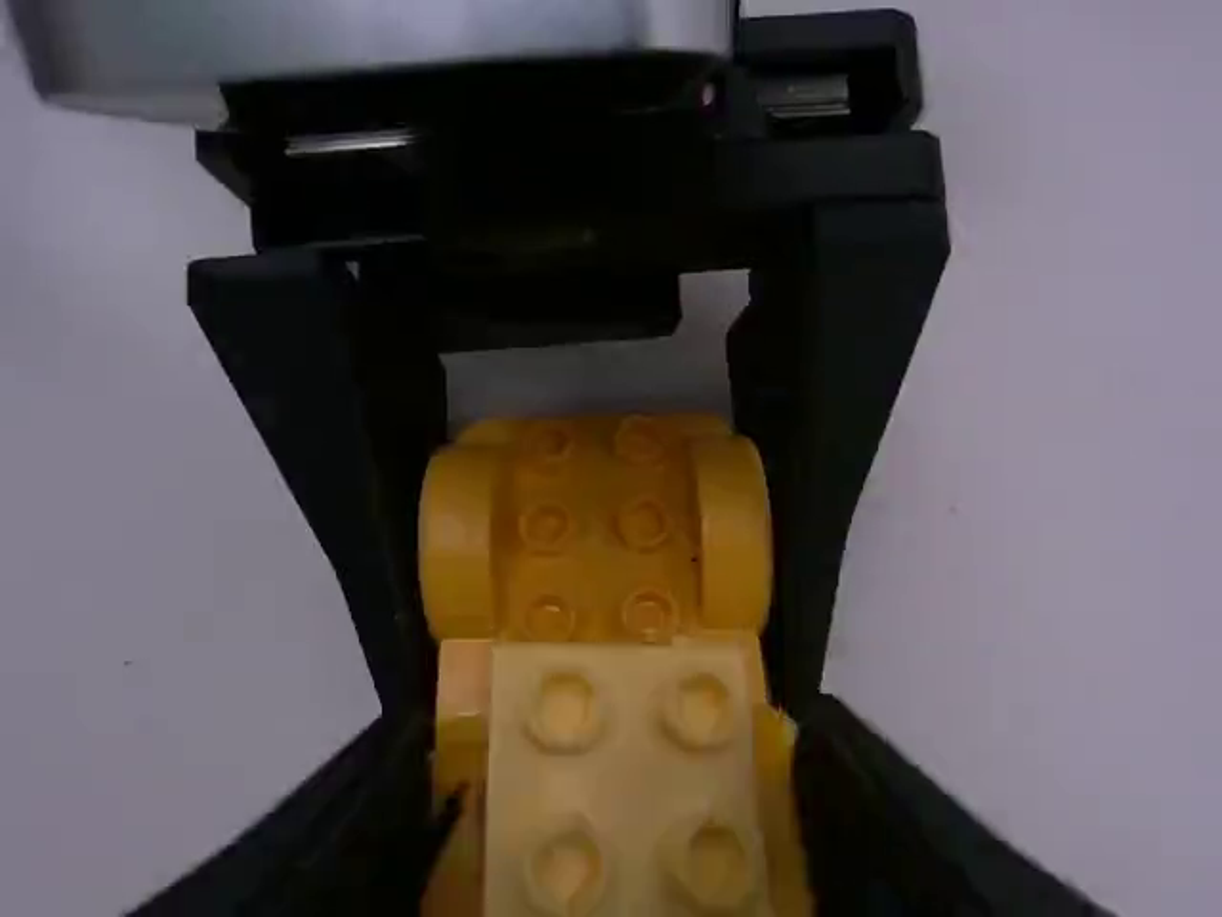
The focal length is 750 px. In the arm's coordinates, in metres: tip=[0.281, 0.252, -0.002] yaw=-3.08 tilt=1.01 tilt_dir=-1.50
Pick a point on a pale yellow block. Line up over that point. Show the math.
Pale yellow block: pixel (638, 772)
Going straight down, the gripper lands at: (618, 742)
Error right in the image ~ 0.003 m
Error up in the image ~ -0.004 m
Image right, in the arm's axes = (cos(yaw), sin(yaw)) = (cos(-3.08), sin(-3.08)) = (-0.998, -0.062)
Image up, in the arm's axes = (-sin(yaw), cos(yaw)) = (0.062, -0.998)
Move = error right * image right + error up * image up = 0.003 * (-0.998, -0.062) + (-0.004) * (0.062, -0.998) = (-0.003, 0.004) m
Goal = tip + move = (0.281, 0.252) + (-0.003, 0.004) = (0.278, 0.256) m
Distance to move = sqrt((-0.003)**2 + 0.004**2) = 0.005 m
Lined up before the move (within 0.02 m)? 0.005 < 0.02, so yes
